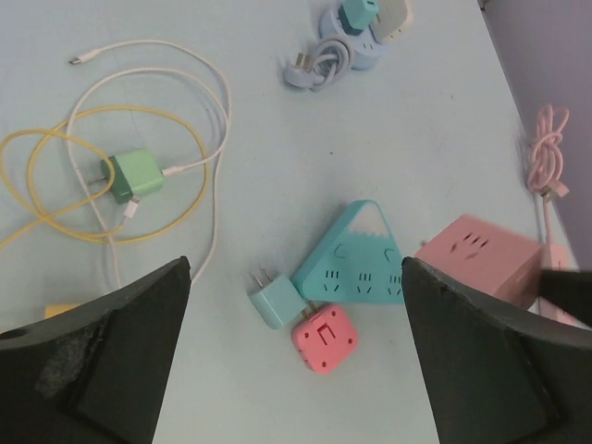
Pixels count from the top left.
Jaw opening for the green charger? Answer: roughly 4.1cm
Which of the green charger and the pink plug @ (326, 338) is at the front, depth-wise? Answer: the green charger
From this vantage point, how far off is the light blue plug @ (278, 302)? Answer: roughly 36.2cm
